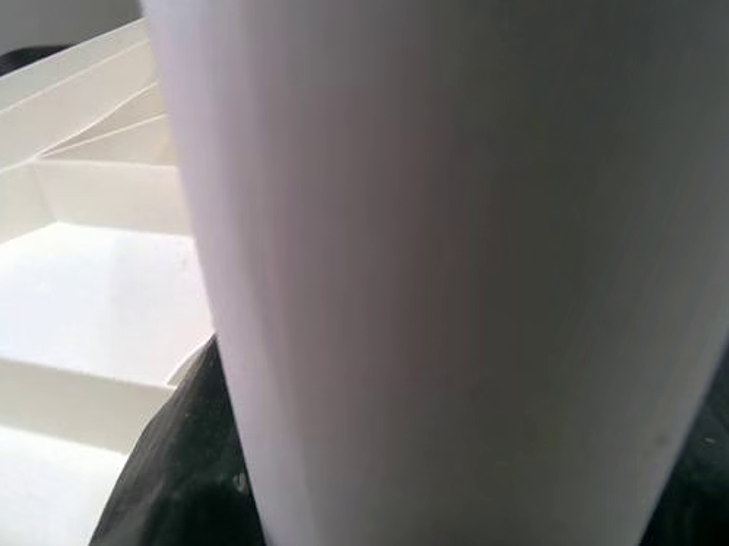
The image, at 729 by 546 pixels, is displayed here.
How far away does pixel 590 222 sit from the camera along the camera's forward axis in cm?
4.8

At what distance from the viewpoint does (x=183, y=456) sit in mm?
62

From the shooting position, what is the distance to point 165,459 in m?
0.06

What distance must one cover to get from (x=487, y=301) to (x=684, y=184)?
0.02 m

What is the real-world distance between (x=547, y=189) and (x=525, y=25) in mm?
13

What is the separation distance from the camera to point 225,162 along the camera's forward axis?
0.181ft

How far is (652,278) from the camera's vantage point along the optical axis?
0.171ft

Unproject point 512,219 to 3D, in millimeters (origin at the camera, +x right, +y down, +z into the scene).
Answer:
(12, -4, 48)

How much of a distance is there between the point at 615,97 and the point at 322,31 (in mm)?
23

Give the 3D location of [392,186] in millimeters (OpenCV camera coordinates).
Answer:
(2, -7, 49)

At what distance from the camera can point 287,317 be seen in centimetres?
5.9

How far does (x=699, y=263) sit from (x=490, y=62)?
0.03 meters

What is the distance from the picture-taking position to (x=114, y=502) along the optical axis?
0.06 meters

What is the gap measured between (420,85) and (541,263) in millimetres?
18

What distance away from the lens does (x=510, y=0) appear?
0.134 feet

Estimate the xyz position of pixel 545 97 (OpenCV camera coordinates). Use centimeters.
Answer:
(1.4, -1.3, 4.4)

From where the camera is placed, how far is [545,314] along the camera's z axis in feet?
0.17
